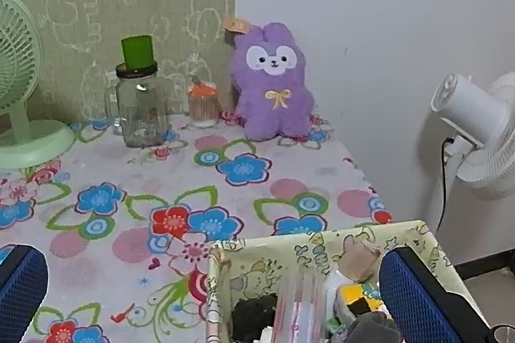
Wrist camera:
> Sliding the purple plush rabbit at 267,66 away from the white floor fan at 503,125? Push it left or right, as the camera sees it?
left
> With x increasing toward the image's left edge, which of the white floor fan at 503,125 or the purple plush rabbit at 267,66 has the larger x?
the purple plush rabbit
